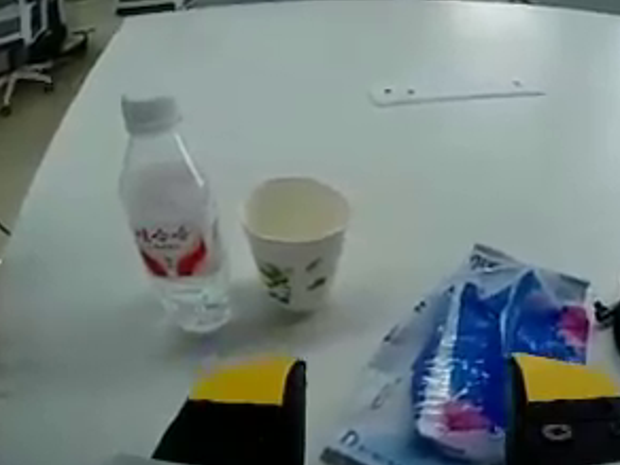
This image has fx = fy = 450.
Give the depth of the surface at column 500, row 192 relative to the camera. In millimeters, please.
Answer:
427 millimeters from the camera.
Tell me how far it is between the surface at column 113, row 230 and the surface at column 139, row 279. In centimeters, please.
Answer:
It comes to 7.3 centimeters.
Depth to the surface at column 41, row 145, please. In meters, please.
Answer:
1.971 meters or so.
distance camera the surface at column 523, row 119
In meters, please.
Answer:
It's about 0.547 meters away.
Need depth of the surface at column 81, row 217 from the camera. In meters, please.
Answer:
It's 0.409 meters away.
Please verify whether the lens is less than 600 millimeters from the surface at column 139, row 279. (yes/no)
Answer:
yes
